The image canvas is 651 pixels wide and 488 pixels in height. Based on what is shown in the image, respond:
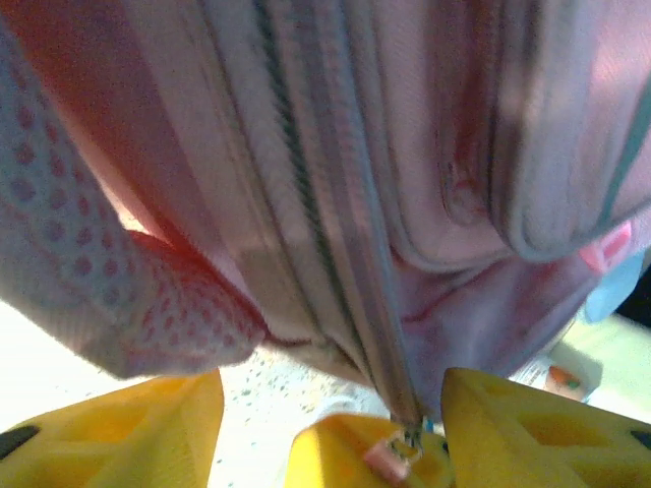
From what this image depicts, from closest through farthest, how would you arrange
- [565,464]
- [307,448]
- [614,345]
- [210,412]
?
[565,464] → [210,412] → [307,448] → [614,345]

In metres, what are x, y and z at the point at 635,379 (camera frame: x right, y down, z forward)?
(0.351, 0.154, 0.444)

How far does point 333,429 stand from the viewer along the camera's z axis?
107 millimetres

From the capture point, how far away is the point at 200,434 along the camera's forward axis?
3.17 inches

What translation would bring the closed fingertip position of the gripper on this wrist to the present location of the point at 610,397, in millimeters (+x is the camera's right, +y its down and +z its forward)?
(324, 141, 354)

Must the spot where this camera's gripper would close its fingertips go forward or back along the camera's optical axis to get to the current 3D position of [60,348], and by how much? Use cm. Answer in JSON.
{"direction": "forward", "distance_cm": 2.1}

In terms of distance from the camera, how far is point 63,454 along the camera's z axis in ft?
0.19

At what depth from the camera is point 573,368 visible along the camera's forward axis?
0.47 metres

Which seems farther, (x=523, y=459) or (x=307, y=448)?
(x=307, y=448)

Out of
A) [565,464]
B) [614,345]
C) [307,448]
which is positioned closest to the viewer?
[565,464]

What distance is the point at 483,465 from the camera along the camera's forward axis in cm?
6.9

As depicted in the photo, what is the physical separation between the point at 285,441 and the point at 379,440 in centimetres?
12.0

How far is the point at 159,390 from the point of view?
0.252ft

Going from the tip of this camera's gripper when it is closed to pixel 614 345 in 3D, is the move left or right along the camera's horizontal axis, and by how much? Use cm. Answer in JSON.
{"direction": "right", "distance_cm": 34.6}

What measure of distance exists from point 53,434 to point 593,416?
0.09 m

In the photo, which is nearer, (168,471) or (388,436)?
(168,471)

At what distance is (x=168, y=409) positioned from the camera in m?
0.07

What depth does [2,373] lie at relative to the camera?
4.25 inches

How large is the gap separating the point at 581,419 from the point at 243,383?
0.437 feet

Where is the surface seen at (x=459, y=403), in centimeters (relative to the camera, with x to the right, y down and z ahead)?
(2.8, 3.3, 8.2)

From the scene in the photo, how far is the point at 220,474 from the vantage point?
0.614ft

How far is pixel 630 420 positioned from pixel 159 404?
0.268 feet

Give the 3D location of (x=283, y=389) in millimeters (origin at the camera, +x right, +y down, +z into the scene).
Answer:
(-20, 70, 189)

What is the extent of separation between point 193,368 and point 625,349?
55.4 cm

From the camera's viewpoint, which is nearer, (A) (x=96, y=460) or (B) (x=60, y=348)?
(A) (x=96, y=460)

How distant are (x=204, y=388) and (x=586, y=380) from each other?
1.669 feet

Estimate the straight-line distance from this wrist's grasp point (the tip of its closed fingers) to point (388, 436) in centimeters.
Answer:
3.0
